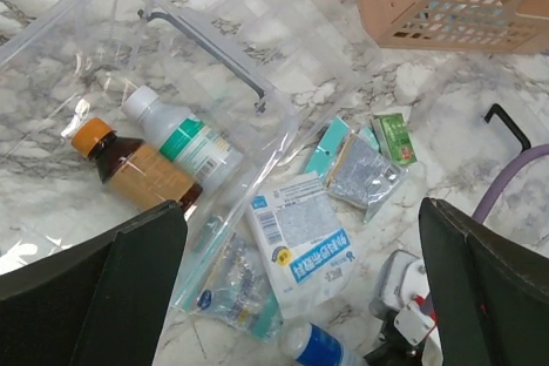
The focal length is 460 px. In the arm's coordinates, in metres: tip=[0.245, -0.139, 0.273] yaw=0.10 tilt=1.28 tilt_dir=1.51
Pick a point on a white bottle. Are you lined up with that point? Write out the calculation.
White bottle: at (184, 140)
Spot straight below the gripper: (163, 280)
Offset right in the picture ≈ -0.003 m
Offset up in the picture ≈ 0.102 m
Picture right, in the arm's axes = (cos(yaw), sin(yaw)) = (cos(0.10), sin(0.10)) = (0.995, 0.100)
Picture up, in the arm's axes = (-sin(yaw), cos(yaw)) = (-0.100, 0.995)
Move = offset right * picture right + offset up * picture up = -0.003 * (0.995, 0.100) + 0.102 * (-0.100, 0.995) = (-0.013, 0.101) m
Target = tip + move = (0.245, -0.139) + (-0.013, 0.101) = (0.232, -0.038) m
Length of the move = sqrt((-0.013)^2 + 0.101^2) = 0.102 m
Lined up (within 0.02 m)? 0.102 >= 0.02, so no
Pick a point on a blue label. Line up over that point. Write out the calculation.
Blue label: at (323, 251)
Spot straight below the gripper: (163, 280)
Offset right in the picture ≈ 0.130 m
Offset up in the picture ≈ 0.027 m
Picture right, in the arm's axes = (cos(yaw), sin(yaw)) = (cos(0.10), sin(0.10)) = (0.995, 0.100)
Picture up, in the arm's axes = (-sin(yaw), cos(yaw)) = (-0.100, 0.995)
Move = offset right * picture right + offset up * picture up = 0.130 * (0.995, 0.100) + 0.027 * (-0.100, 0.995) = (0.127, 0.040) m
Target = tip + move = (0.245, -0.139) + (0.127, 0.040) = (0.372, -0.099) m
Length of the move = sqrt(0.127^2 + 0.040^2) = 0.133 m
Lined up already (within 0.02 m)? 0.133 >= 0.02, so no
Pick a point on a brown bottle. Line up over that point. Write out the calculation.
Brown bottle: at (135, 171)
Spot straight below the gripper: (163, 280)
Offset right in the picture ≈ -0.035 m
Offset up in the picture ≈ 0.071 m
Picture right, in the arm's axes = (cos(yaw), sin(yaw)) = (cos(0.10), sin(0.10)) = (0.995, 0.100)
Picture up, in the arm's axes = (-sin(yaw), cos(yaw)) = (-0.100, 0.995)
Move = offset right * picture right + offset up * picture up = -0.035 * (0.995, 0.100) + 0.071 * (-0.100, 0.995) = (-0.042, 0.067) m
Target = tip + move = (0.245, -0.139) + (-0.042, 0.067) = (0.203, -0.072) m
Length of the move = sqrt((-0.042)^2 + 0.067^2) = 0.079 m
Lined up already (within 0.02 m)? 0.079 >= 0.02, so no
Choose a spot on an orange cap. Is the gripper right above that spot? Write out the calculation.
Orange cap: at (96, 128)
Spot straight below the gripper: (163, 280)
Offset right in the picture ≈ -0.066 m
Offset up in the picture ≈ 0.103 m
Picture right, in the arm's axes = (cos(yaw), sin(yaw)) = (cos(0.10), sin(0.10)) = (0.995, 0.100)
Picture up, in the arm's axes = (-sin(yaw), cos(yaw)) = (-0.100, 0.995)
Move = offset right * picture right + offset up * picture up = -0.066 * (0.995, 0.100) + 0.103 * (-0.100, 0.995) = (-0.076, 0.096) m
Target = tip + move = (0.245, -0.139) + (-0.076, 0.096) = (0.169, -0.043) m
Length of the move = sqrt((-0.076)^2 + 0.096^2) = 0.122 m
Lined up (within 0.02 m)? 0.122 >= 0.02, so no
